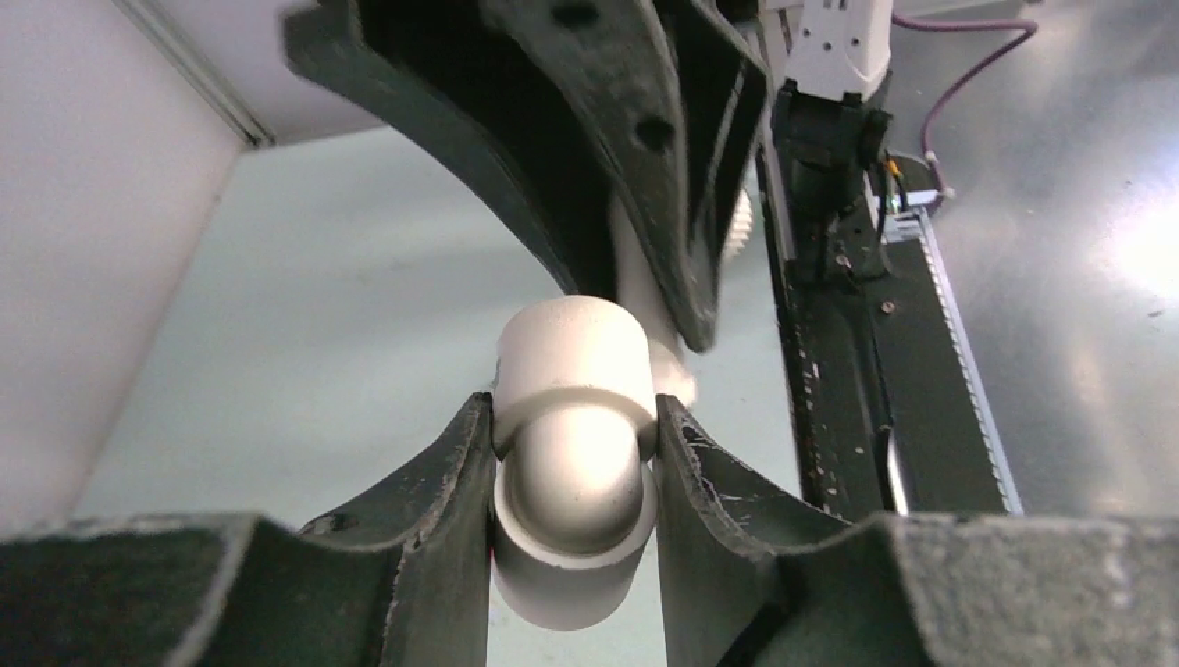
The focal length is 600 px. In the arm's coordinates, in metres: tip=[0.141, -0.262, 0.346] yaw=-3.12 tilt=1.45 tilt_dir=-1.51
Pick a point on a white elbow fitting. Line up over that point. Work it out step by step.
White elbow fitting: at (574, 392)
Going straight down, the gripper lands at: (584, 406)
Offset right in the image: about 0.006 m
Offset up in the image: about -0.010 m (measured in the arm's xy plane; from this camera angle, the point appears above the landing spot)
Image right, in the arm's axes = (cos(yaw), sin(yaw)) = (cos(-3.12), sin(-3.12)) = (-1.000, -0.022)
Image up, in the arm's axes = (-sin(yaw), cos(yaw)) = (0.022, -1.000)
Move = offset right * image right + offset up * image up = 0.006 * (-1.000, -0.022) + (-0.010) * (0.022, -1.000) = (-0.006, 0.010) m
Target = tip + move = (0.141, -0.262) + (-0.006, 0.010) = (0.135, -0.252) m
Length of the move = sqrt((-0.006)^2 + 0.010^2) = 0.012 m
Lined up to begin with (within 0.02 m)? 0.012 < 0.02, so yes
